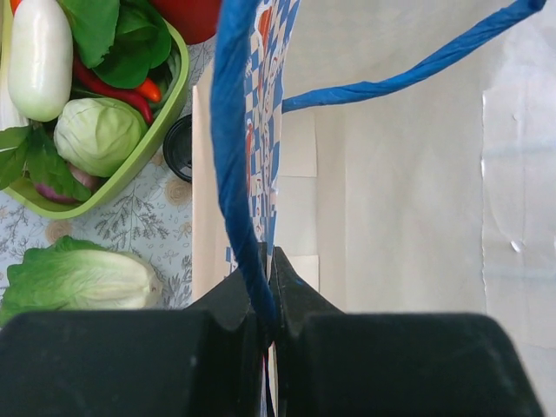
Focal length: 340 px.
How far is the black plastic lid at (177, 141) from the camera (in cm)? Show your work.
Physical size ≈ 7.3 cm
Edges: (177, 120), (177, 175)
Apparent size = 175 - 120 = 55 px
Distance = focal length · physical size / apparent size = 340 · 7.3 / 55 = 45.1 cm
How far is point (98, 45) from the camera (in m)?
0.36
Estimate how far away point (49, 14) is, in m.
0.35
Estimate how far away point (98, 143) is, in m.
0.36
